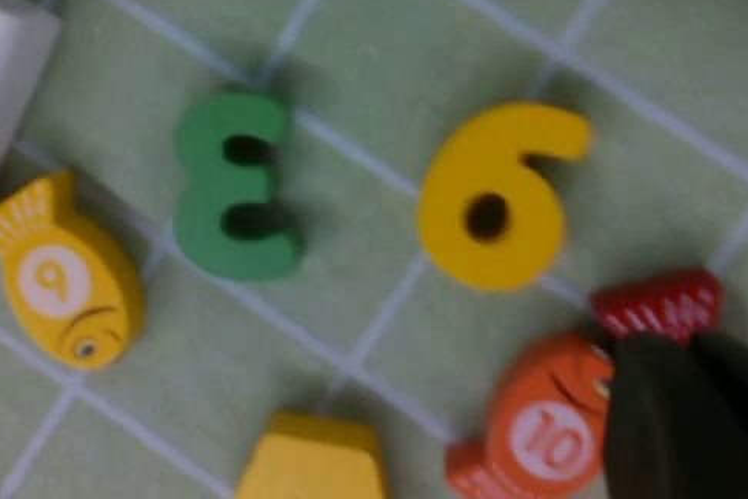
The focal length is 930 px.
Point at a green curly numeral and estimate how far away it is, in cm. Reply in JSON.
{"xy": [234, 187], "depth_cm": 19.0}
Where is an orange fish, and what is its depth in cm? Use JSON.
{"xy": [531, 438], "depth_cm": 19.2}
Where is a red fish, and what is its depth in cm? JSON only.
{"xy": [654, 302], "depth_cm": 18.8}
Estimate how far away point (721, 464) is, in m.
0.08
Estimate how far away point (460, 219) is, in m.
0.18
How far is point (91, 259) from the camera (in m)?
0.20
